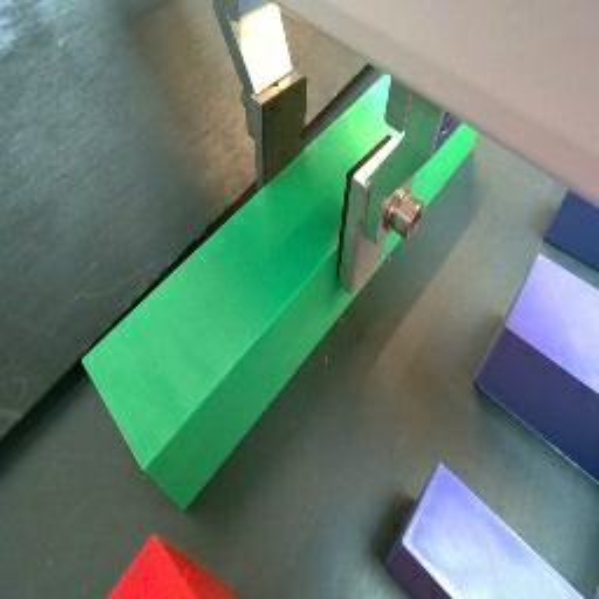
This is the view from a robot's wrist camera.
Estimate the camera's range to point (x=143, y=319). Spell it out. Four inches.
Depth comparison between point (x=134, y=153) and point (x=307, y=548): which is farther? Point (x=134, y=153).
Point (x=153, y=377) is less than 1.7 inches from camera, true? No.
